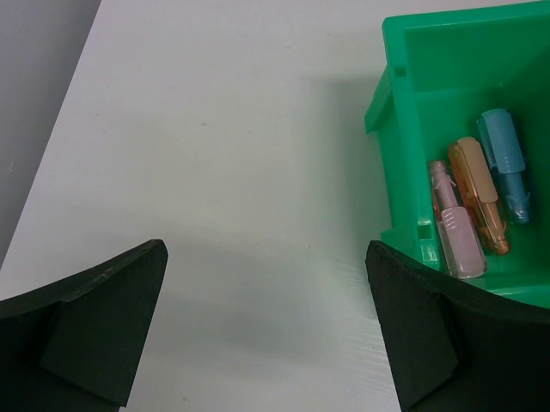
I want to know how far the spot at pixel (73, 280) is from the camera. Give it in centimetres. 9.7 cm, roughly.
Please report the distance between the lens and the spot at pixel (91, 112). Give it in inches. Its depth is about 10.9 in.
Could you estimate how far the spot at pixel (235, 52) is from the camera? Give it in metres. Roughly 0.279 m.
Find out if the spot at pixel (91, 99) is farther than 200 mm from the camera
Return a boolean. True
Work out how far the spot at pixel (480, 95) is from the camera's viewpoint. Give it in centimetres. Roughly 25.6 cm from the viewpoint.
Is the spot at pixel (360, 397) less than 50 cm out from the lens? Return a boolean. True
